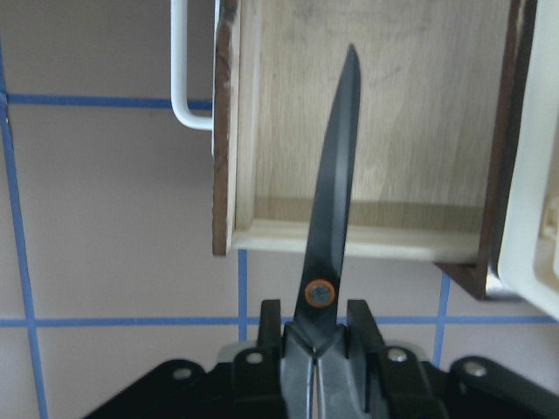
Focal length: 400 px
Given the spot at [419, 138] and the spot at [253, 308], the farther one from the lens is the spot at [253, 308].
Between the spot at [272, 343] and the spot at [368, 105], the one that comes first in depth is the spot at [272, 343].
Relative to the camera, the spot at [479, 108] sits at a depth of 12 inches.
The distance from the spot at [368, 105] to the spot at [321, 252] is 8 inches.
The distance between the lens and the spot at [119, 158] is 17 inches.
The camera sees the spot at [321, 252] at a depth of 6 inches.
The straight-line distance between the spot at [253, 308] and the spot at [479, 108] is 12 inches.
